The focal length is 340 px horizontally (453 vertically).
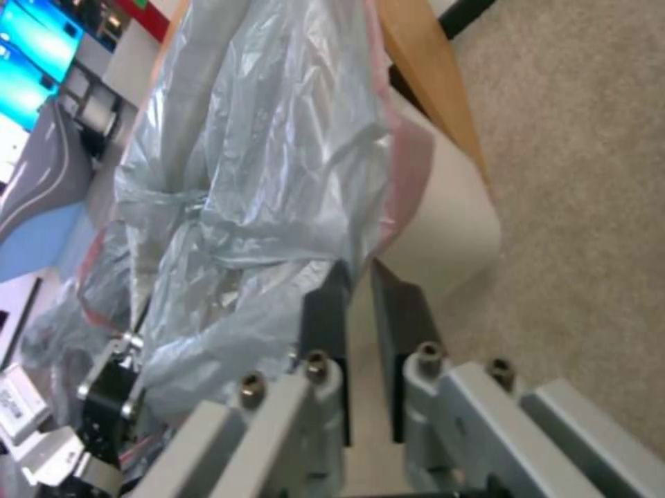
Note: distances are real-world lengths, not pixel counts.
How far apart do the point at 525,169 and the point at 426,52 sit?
218 millimetres

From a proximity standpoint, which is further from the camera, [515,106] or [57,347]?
[57,347]

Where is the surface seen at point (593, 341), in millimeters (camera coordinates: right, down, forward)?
(317, 85, 412)

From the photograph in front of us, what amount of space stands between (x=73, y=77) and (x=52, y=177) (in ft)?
4.749

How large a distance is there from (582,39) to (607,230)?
26.5 centimetres

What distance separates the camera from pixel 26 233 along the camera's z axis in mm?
3948

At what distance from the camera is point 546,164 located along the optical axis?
0.525 metres

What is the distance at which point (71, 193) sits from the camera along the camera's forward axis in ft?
13.773

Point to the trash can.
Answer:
[443, 214]

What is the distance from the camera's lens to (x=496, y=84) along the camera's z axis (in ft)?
2.085

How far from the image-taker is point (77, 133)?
14.822 feet

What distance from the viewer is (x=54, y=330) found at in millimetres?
909

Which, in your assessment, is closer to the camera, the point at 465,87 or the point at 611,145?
the point at 611,145

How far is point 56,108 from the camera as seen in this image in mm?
4187

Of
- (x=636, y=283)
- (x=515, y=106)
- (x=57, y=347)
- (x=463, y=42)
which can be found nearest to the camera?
(x=636, y=283)

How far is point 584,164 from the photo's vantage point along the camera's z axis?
487mm

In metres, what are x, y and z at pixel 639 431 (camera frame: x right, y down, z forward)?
(0.326, 0.147, 0.362)

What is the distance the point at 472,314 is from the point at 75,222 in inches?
204.09
